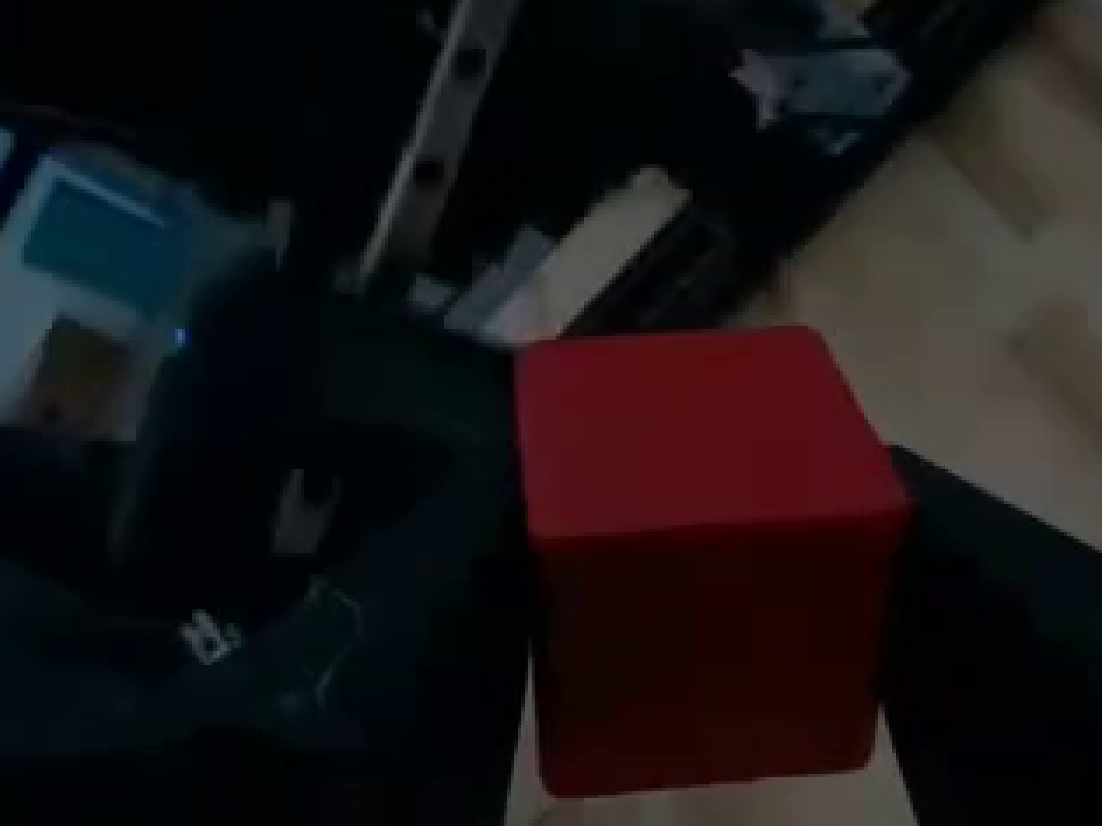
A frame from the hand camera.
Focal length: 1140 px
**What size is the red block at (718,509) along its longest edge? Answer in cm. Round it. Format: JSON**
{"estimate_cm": 4}

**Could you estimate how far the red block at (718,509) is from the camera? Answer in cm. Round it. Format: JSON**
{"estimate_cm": 9}

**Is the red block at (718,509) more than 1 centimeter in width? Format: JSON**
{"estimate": true}

